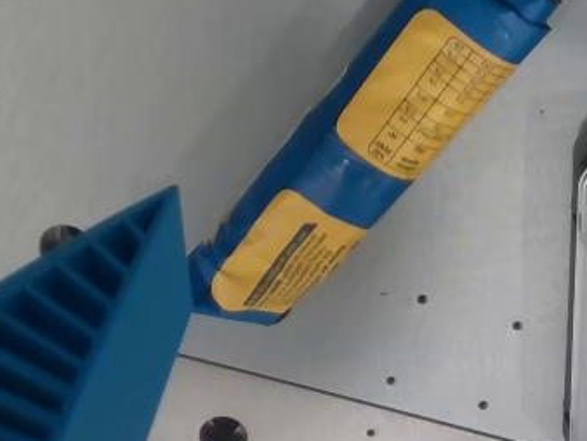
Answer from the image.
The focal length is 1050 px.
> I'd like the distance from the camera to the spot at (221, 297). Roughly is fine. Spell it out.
Thirty-four centimetres.
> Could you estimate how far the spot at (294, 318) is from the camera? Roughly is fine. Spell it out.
Thirty-eight centimetres.
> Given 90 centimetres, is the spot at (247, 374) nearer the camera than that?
Yes.
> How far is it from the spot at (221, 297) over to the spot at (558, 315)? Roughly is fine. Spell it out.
Twelve centimetres.
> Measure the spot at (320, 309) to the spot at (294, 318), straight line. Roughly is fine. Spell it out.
One centimetre.
